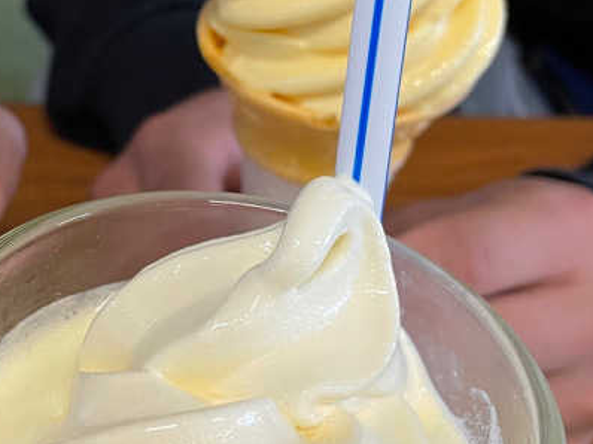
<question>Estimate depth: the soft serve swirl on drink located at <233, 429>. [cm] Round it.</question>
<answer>26 cm.</answer>
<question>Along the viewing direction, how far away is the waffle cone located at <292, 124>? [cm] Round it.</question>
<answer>39 cm.</answer>
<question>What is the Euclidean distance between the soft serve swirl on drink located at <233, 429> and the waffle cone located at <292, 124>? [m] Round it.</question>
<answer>0.14 m.</answer>
